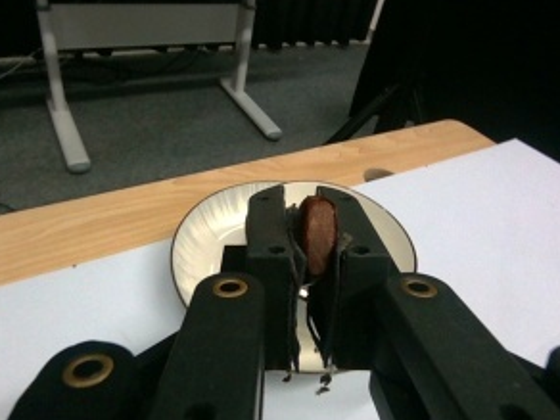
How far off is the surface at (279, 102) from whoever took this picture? 1.95 m
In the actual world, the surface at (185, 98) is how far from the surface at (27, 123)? 0.64 m
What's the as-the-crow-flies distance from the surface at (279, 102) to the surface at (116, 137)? 0.77 m
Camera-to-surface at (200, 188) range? 0.43 m
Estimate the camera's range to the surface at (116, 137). 1.54 m
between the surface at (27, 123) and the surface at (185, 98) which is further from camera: The surface at (185, 98)
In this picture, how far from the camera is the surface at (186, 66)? 2.10 m
